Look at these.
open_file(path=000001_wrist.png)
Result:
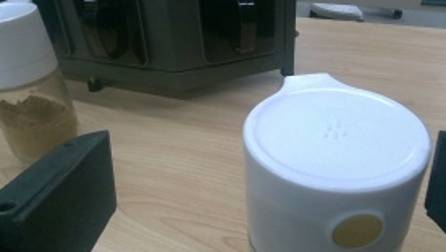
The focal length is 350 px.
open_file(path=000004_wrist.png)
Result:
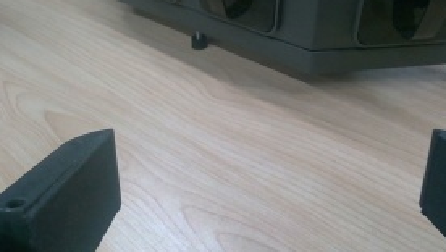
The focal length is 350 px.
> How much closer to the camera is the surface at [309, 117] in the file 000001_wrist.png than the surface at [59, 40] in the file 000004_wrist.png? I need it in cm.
18.2 centimeters
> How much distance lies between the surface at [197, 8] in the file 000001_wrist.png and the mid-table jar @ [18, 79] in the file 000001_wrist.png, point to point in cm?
14.6 centimeters
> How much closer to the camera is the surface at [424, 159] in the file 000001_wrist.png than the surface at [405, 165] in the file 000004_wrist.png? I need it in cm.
8.4 centimeters
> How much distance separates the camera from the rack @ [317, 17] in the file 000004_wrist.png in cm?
18.4 centimeters
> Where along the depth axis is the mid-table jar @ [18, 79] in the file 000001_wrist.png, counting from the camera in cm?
24.9 centimeters
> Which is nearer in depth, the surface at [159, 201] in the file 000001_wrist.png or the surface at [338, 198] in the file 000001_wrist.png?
the surface at [338, 198] in the file 000001_wrist.png
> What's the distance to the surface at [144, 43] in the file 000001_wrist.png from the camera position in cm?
31.6 centimeters
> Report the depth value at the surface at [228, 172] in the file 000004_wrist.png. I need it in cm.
17.8 centimeters
